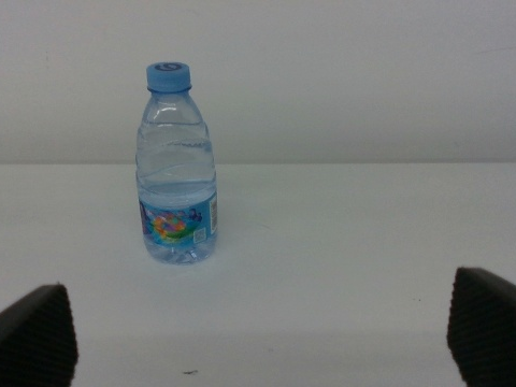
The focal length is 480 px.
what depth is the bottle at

Approximately 36.2 cm.

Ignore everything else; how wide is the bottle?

Around 5.9 cm, I'd say.

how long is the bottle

Roughly 16.0 cm at its longest.

